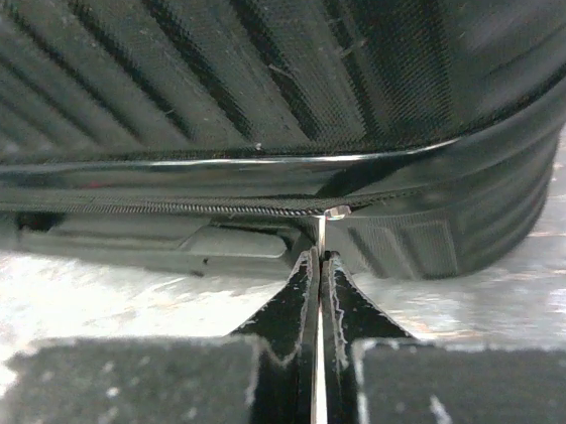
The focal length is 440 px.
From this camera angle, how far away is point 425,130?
10.9cm

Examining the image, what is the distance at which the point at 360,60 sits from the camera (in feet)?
0.32

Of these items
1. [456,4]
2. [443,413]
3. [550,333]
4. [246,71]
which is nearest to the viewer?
[443,413]

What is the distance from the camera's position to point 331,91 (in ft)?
0.35

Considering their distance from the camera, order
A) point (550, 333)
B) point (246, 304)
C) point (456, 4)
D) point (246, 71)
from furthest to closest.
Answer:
point (246, 304), point (550, 333), point (246, 71), point (456, 4)

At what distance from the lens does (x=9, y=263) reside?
378 mm

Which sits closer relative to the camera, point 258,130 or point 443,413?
point 443,413

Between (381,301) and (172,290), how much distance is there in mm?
139

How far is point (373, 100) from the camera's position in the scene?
0.345 feet

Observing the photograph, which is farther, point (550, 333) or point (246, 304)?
point (246, 304)

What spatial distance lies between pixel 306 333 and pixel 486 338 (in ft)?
0.51

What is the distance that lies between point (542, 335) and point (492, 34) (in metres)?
0.16

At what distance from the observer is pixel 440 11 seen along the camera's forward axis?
0.08 meters

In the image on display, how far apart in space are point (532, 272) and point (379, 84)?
0.507ft

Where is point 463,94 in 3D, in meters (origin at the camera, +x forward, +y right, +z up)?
(0.099, 0.043, 0.028)

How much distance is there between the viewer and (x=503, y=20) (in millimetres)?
86

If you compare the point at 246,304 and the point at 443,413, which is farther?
the point at 246,304

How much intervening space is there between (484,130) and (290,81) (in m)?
0.05

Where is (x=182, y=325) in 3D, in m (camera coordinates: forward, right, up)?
(0.275, -0.061, -0.070)

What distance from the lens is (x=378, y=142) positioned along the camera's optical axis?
116 millimetres

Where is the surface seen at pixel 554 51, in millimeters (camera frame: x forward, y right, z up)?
(97, 64, 38)

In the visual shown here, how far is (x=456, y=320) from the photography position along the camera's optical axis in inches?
8.17
